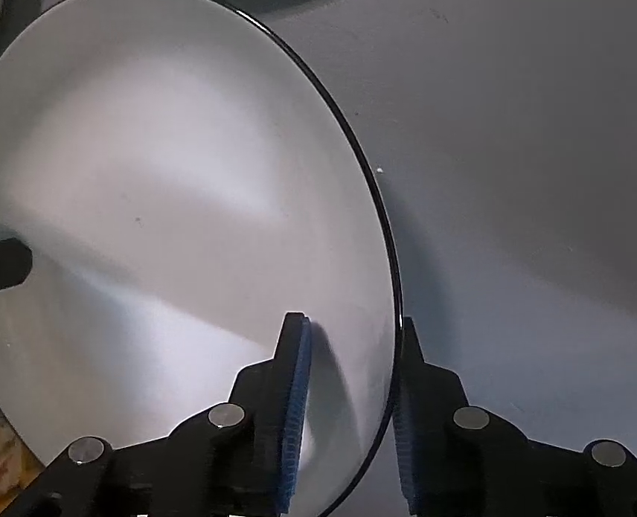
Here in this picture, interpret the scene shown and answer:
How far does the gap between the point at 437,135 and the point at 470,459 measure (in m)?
0.086

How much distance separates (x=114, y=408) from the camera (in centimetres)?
14.2

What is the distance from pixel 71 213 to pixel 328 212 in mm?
93

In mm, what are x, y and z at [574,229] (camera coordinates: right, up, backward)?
(70, 7, -112)

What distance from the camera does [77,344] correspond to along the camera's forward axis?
14.7 cm

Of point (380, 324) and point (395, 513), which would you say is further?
point (395, 513)

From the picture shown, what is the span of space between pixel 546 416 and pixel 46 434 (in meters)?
0.166

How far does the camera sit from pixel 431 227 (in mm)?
124

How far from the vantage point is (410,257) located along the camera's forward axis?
12.7 centimetres

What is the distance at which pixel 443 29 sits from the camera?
115 mm

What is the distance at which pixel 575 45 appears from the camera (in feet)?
0.339

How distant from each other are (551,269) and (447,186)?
0.038m

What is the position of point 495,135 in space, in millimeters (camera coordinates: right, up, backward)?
(48, 33, -115)

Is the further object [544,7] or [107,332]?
[107,332]

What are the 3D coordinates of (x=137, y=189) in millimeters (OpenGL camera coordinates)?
(-55, 20, -130)

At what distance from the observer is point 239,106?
0.355 feet

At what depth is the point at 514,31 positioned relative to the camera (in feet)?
0.356

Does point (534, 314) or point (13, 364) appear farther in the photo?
point (13, 364)

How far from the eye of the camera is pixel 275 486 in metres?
0.066

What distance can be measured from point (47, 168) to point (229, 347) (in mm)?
87

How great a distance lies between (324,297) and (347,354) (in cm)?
1.5
